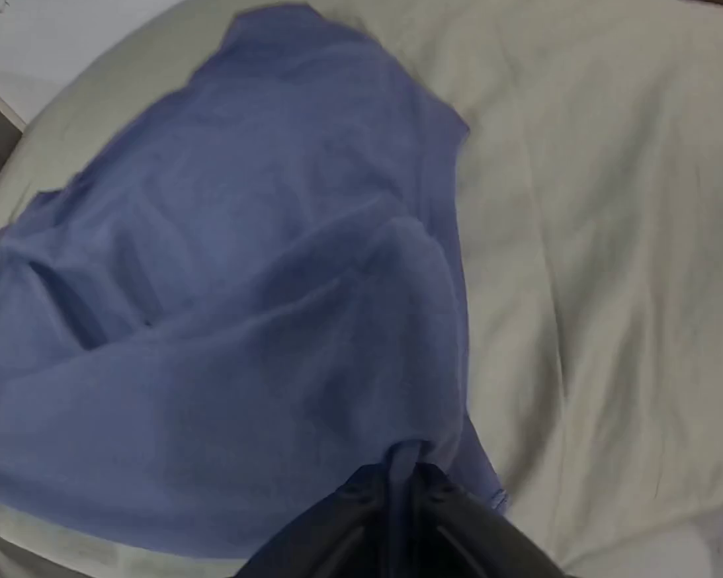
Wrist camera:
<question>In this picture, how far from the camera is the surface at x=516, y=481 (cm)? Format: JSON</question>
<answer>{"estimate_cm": 12.5}</answer>
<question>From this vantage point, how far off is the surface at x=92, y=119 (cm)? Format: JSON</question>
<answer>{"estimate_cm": 47.2}</answer>
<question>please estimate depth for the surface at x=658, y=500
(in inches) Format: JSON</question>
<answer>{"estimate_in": 4.0}</answer>
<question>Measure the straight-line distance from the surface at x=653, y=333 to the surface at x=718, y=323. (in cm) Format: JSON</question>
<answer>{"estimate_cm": 3.9}</answer>
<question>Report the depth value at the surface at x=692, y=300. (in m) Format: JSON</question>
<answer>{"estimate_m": 0.128}</answer>
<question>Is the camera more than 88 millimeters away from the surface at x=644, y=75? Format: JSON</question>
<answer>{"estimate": true}</answer>
